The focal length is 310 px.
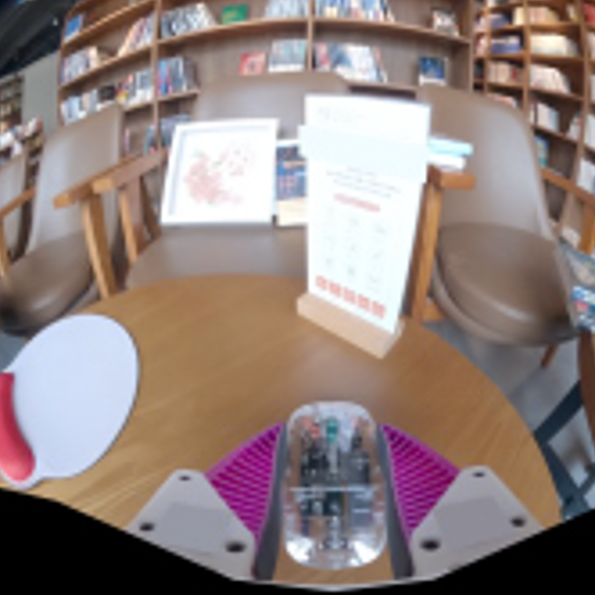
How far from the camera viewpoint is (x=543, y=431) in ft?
1.687

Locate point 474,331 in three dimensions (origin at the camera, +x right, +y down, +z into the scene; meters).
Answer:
(0.354, 0.067, 0.556)

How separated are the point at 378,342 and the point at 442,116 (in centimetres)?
77.4

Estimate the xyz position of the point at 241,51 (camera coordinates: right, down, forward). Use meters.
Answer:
(-0.398, -1.512, 1.459)

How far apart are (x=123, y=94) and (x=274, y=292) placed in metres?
2.027

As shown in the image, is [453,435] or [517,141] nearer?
[453,435]

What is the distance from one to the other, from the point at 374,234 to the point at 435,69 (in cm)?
180.2

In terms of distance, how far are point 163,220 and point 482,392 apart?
30.54 inches

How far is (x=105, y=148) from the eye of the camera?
0.781 meters

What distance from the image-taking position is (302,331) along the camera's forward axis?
12.50 inches

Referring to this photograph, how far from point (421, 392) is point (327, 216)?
17.5 centimetres

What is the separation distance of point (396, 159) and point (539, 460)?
273mm

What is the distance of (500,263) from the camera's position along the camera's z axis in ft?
1.999

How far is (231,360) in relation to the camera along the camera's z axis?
0.290 m

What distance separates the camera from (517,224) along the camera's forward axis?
790 millimetres

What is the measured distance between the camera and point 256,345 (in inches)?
11.97

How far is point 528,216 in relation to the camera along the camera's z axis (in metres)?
0.777

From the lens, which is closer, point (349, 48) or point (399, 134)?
point (399, 134)

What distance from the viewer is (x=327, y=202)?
26.1 centimetres

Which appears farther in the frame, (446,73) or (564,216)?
(564,216)

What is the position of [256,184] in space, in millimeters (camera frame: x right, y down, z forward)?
(-109, -285, 757)

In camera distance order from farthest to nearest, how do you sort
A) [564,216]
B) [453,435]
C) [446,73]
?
1. [564,216]
2. [446,73]
3. [453,435]

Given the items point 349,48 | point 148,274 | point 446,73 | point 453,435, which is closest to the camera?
point 453,435
